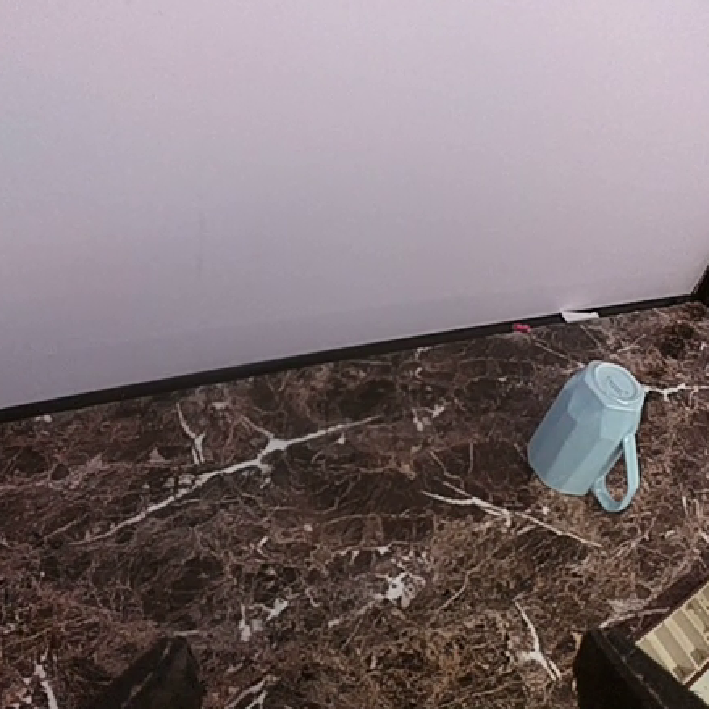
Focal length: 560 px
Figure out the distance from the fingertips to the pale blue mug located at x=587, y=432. 0.389m.
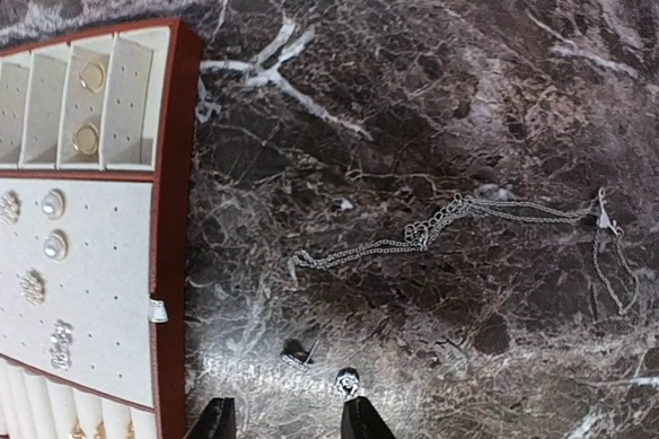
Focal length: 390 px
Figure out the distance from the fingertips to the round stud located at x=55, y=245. 0.109m.
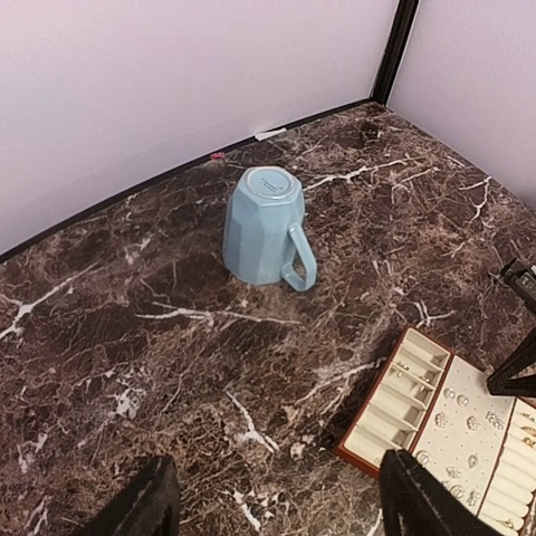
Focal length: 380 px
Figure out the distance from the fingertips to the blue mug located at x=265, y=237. 0.284m.
